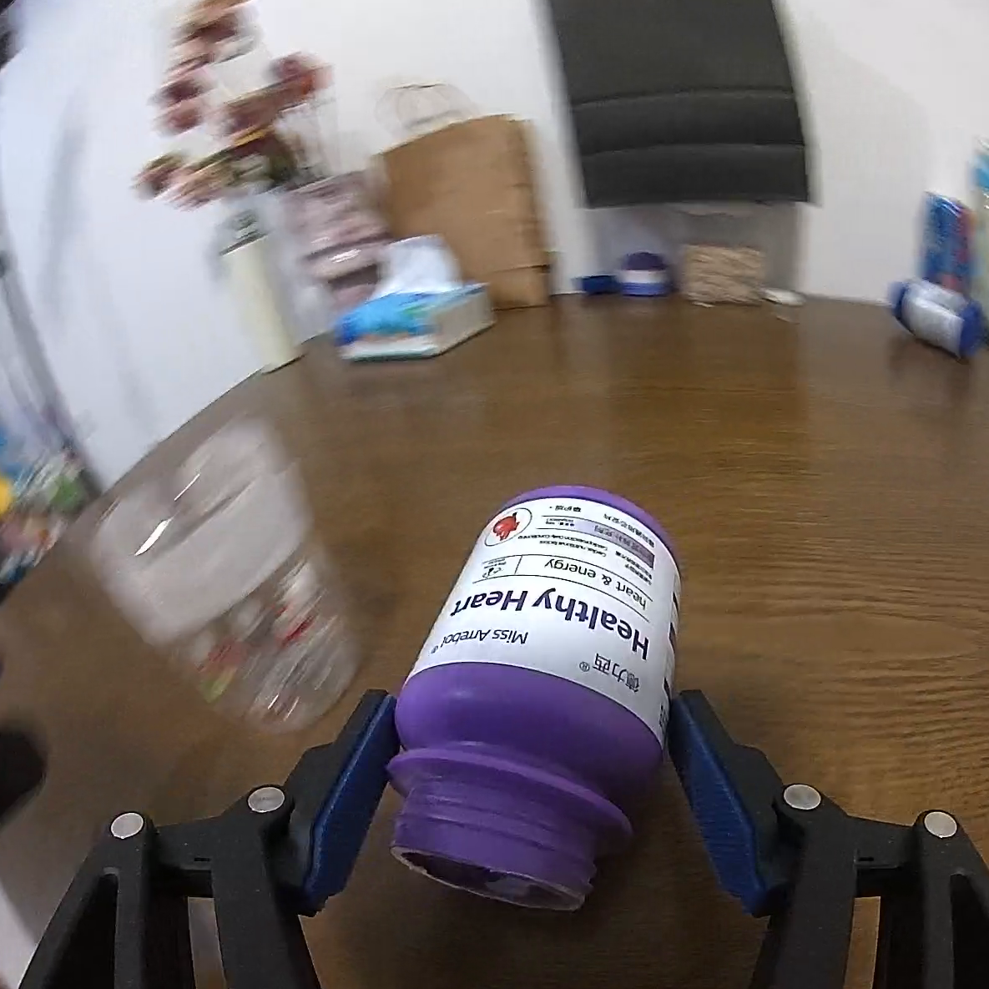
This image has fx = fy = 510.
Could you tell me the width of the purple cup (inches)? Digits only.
2.2
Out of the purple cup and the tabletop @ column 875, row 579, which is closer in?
purple cup
